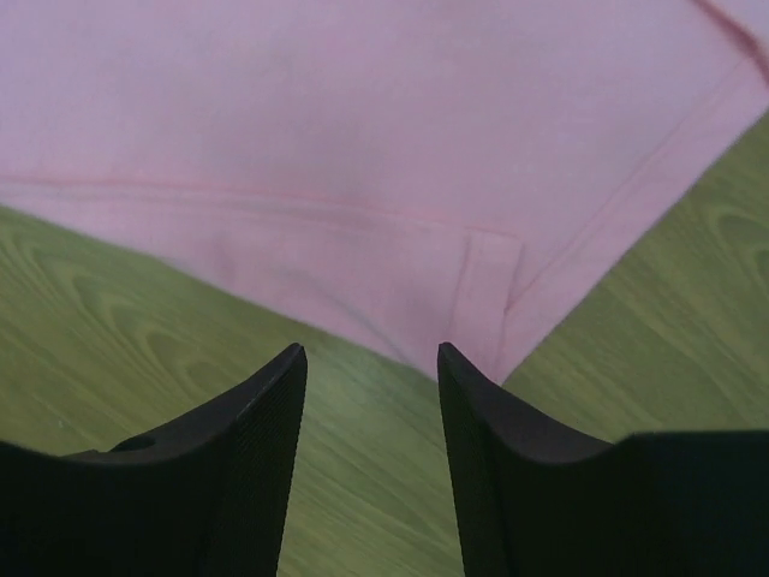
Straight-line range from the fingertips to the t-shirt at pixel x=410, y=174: 0.092 metres.
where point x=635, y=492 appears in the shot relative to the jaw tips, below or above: Below.
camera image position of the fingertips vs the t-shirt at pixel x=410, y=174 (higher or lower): Lower.
